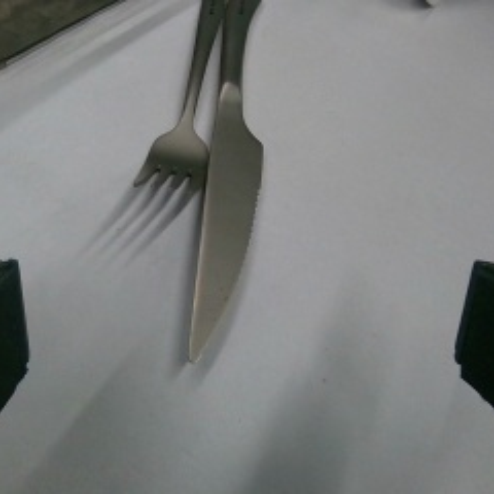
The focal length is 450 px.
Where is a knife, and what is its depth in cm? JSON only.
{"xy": [235, 147], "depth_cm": 17.7}
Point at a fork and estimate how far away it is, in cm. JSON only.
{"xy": [175, 159], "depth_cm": 17.3}
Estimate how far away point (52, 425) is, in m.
0.115
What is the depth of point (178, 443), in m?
0.115
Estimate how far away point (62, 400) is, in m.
0.118
